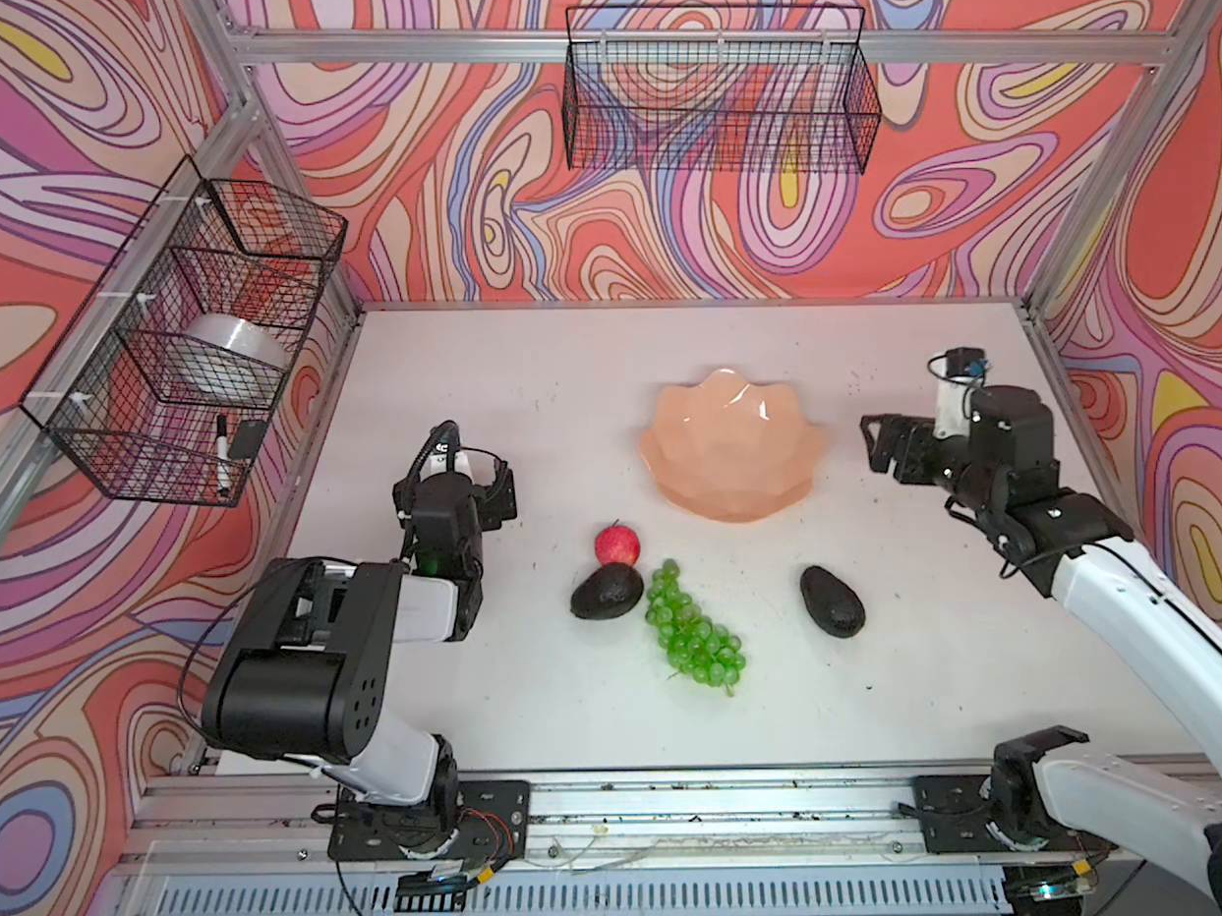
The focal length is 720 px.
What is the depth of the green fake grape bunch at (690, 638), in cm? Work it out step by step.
Opposite edges: (647, 594), (734, 681)
Real size ≈ 14.3 cm
Size in pixels = sqrt((734 - 647)^2 + (681 - 594)^2) = 123 px
Distance from the camera = focal length * real size / size in pixels = 720 * 14.3 / 123 = 83.7 cm
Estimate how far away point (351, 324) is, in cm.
124.7
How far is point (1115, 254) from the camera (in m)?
1.079
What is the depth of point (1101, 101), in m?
1.007
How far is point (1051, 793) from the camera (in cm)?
63.5
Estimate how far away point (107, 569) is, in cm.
72.7
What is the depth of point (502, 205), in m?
1.127
